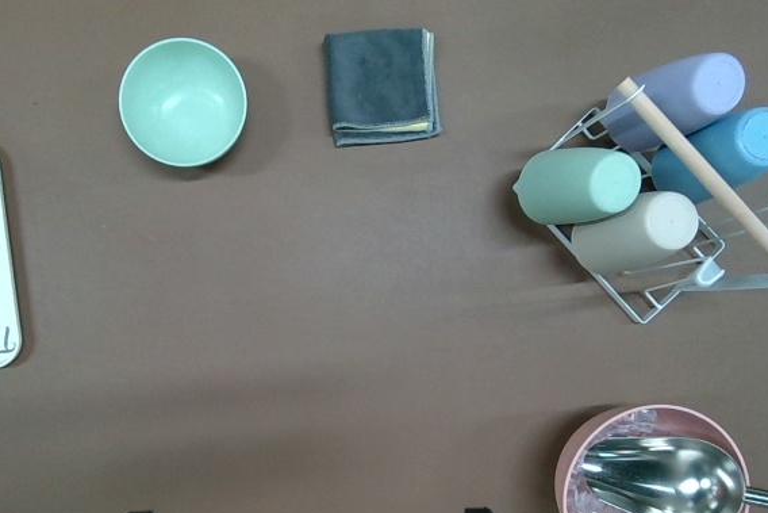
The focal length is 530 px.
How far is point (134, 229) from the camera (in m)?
0.607
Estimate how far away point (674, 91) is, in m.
0.468
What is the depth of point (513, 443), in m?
0.623
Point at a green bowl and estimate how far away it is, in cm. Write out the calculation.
Position in the image: (183, 95)
Opposite edges: (119, 102), (246, 102)
Apparent span = 246 - 119 = 127 px
True span ≈ 13.5 cm
Distance from the camera = focal length · true span / apparent span = 530 · 13.5 / 127 = 56.3 cm
